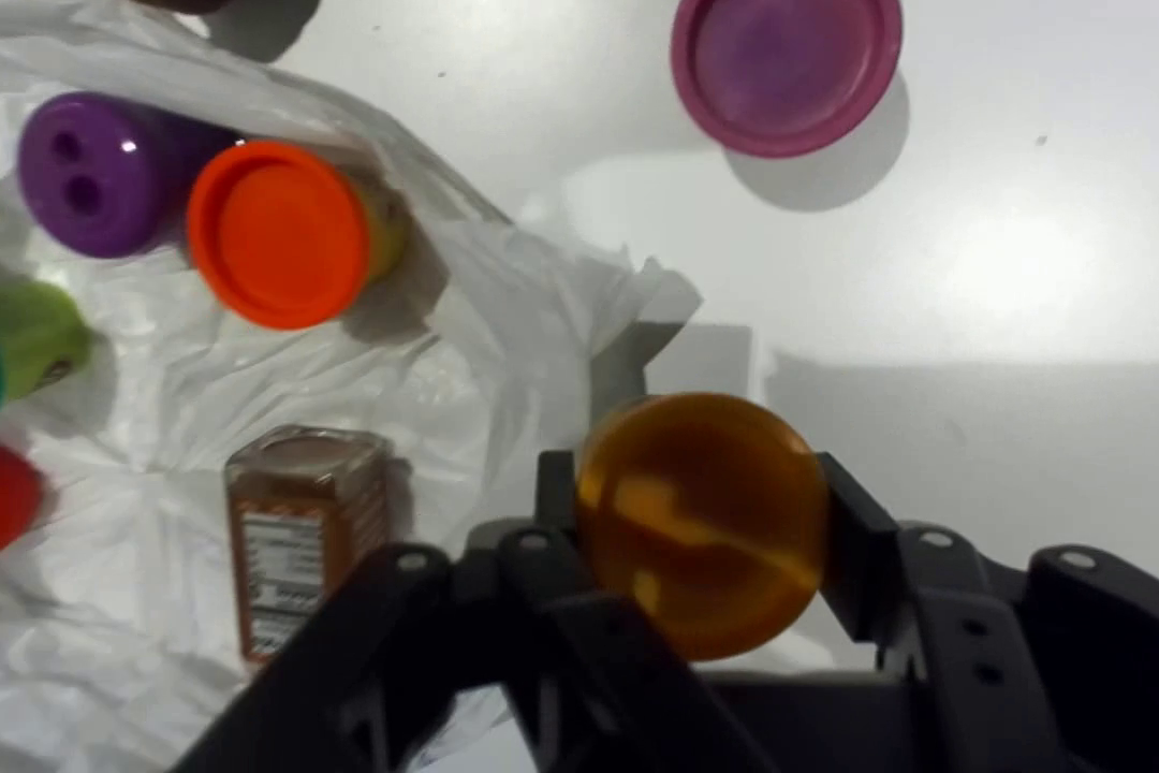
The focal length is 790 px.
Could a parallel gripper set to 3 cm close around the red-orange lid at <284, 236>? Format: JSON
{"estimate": false}
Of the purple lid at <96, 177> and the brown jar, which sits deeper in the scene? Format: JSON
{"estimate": "brown jar"}
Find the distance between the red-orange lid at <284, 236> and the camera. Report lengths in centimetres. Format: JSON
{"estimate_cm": 22}
